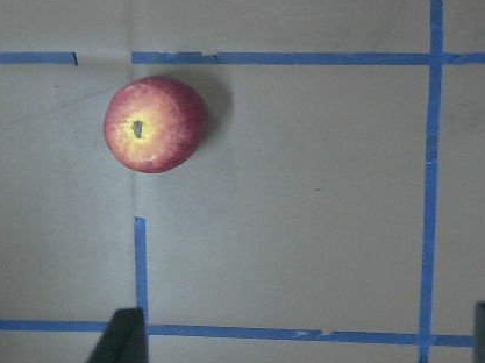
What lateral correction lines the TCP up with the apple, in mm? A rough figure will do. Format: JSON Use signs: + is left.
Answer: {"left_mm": 93}
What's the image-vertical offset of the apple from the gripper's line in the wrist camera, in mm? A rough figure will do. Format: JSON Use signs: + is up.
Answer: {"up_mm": 40}
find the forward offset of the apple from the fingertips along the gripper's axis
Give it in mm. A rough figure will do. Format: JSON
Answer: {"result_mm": 231}
